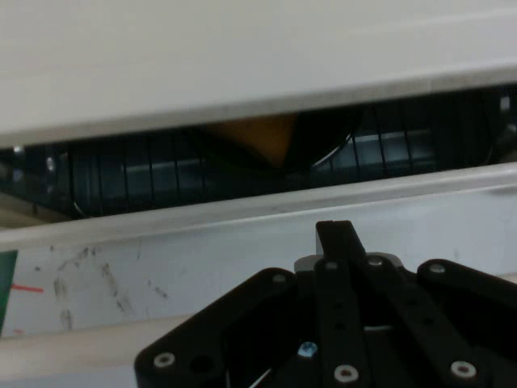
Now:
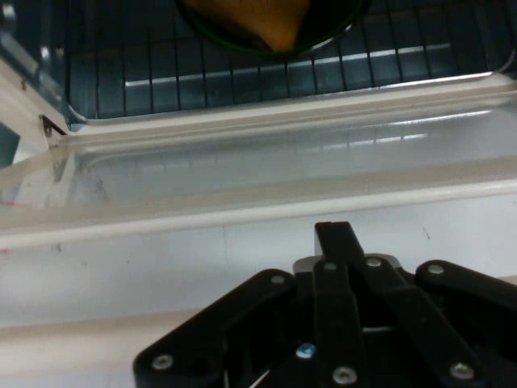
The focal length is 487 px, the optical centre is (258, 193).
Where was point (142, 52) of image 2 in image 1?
[141, 140]
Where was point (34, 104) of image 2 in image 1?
[42, 223]
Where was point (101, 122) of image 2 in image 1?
[103, 218]
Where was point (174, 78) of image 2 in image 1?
[172, 167]
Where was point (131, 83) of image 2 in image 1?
[130, 171]
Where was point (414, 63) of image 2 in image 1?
[398, 161]
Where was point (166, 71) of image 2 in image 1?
[164, 160]
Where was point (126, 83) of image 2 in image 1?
[125, 171]
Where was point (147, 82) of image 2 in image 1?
[146, 170]
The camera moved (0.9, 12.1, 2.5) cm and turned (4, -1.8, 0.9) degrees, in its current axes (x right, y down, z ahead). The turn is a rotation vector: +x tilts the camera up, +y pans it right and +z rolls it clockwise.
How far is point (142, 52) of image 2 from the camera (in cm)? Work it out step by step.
In image 1: (141, 140)
Lens distortion: small
Corrected for the turn = (141, 140) rotated by (-4, 1.8, -0.9) degrees = (157, 176)
Shift in y = 176 - 52 = 124 px
Pixels from centre = 176 - 193 = -17 px
Depth = (focal length * move down - pixels from centre * move ahead) / shift = (487 * 12.1 - (-17) * 2.5) / 124 = (5892.7 - (-42.5)) / 124 = 5935.2 / 124 = 47.9 cm
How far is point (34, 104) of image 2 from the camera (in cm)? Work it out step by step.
In image 1: (42, 223)
Lens distortion: small
Corrected for the turn = (42, 223) rotated by (-4, 1.8, -0.9) degrees = (59, 260)
Shift in y = 260 - 104 = 156 px
Pixels from centre = 260 - 193 = 67 px
Depth = (focal length * move down - pixels from centre * move ahead) / shift = (487 * 12.1 - 67 * 2.5) / 156 = (5892.7 - 167.5) / 156 = 5725.2 / 156 = 36.7 cm
